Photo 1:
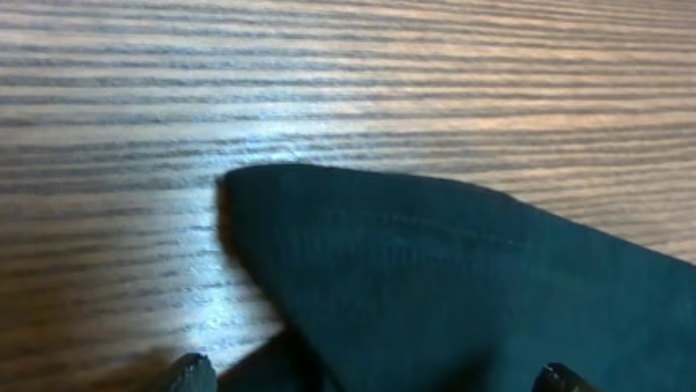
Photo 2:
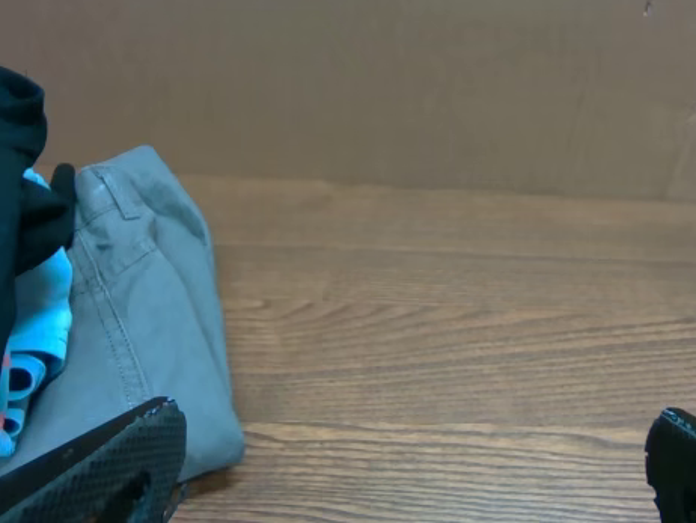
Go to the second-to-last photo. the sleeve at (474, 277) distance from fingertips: 5.1 centimeters
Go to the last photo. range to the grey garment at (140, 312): 26.9 centimeters
